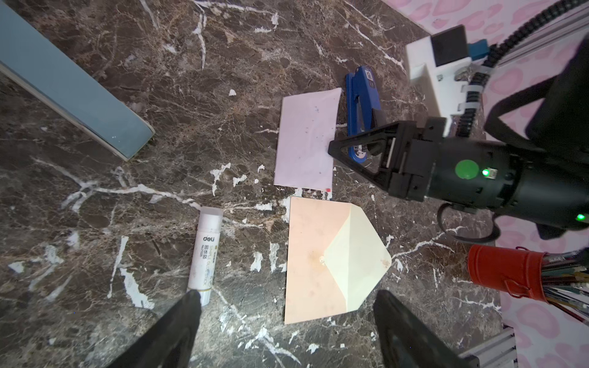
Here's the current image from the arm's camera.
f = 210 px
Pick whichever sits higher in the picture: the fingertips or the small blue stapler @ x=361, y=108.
the small blue stapler @ x=361, y=108
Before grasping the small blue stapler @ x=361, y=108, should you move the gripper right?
yes
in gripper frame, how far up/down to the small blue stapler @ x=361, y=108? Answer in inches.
up 1.5
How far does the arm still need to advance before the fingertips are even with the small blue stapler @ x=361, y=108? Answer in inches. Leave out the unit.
11.7
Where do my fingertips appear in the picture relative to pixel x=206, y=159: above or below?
below
